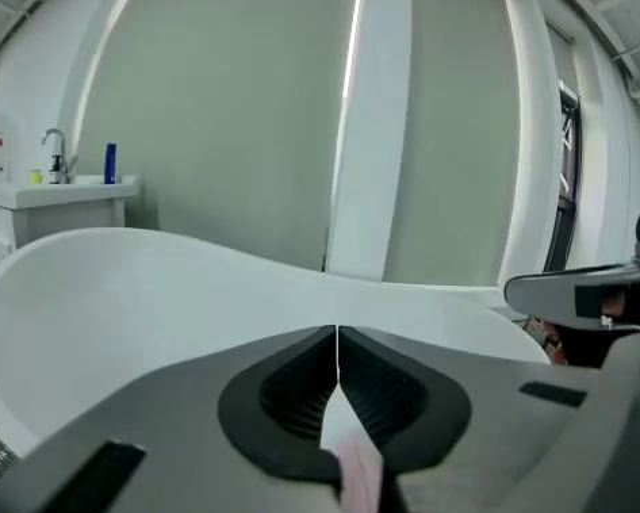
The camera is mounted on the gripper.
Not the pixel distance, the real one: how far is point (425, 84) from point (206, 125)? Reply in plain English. Just about 1006 mm.
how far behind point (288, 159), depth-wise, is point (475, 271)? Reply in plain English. Looks like 153 mm.
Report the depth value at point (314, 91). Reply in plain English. It's 689 mm away.
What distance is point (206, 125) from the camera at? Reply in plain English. I'd estimate 729 mm.
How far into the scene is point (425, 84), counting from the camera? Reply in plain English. Depth: 660 mm.
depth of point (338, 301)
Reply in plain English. About 725 mm from the camera.
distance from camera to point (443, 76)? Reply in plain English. That's 641 mm.
